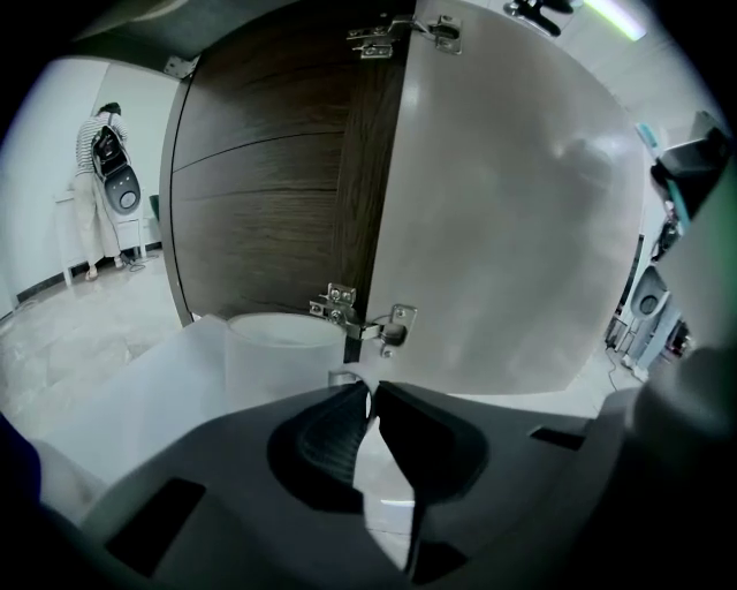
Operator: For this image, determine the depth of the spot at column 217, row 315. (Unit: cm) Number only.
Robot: 24.6
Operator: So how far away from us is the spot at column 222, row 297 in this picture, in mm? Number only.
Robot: 229
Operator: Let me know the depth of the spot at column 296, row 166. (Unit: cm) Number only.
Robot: 14.5
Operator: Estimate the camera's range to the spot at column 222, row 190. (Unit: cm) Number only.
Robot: 17.0
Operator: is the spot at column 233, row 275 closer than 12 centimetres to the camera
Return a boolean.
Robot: false
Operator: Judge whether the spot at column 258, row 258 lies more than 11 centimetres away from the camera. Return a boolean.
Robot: true
